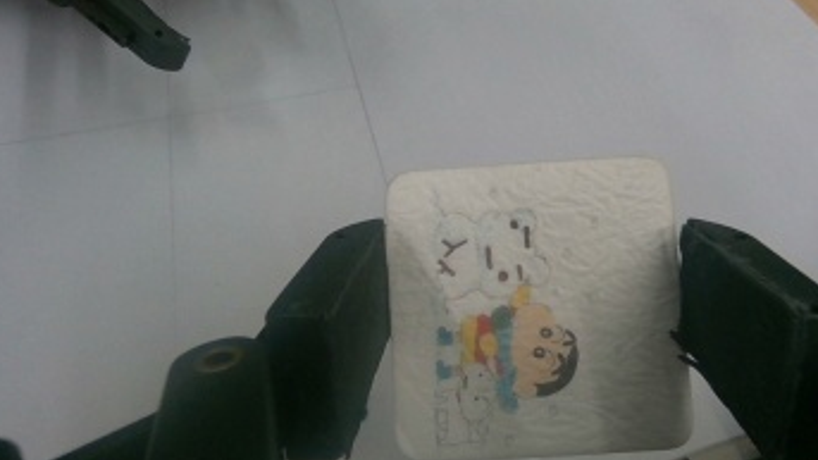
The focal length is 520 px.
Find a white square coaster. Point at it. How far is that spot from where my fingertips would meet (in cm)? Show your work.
Where the fingertips would meet: pixel (529, 258), depth ≈ 11.2 cm
White square coaster: pixel (533, 256), depth ≈ 8.9 cm
Ahead = object depth - fingertip depth = 8.9 - 11.2 = -2.3 cm
Right of the fingertips ≈ -0.1 cm
Down from the fingertips ≈ -0.2 cm
Distance = √(ahead² + right² + down²) = √((-2.3)² + (-0.1)² + (-0.2)²) = 2.3 cm
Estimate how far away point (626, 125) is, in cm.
27.2
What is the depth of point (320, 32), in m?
0.29
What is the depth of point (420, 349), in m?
0.09
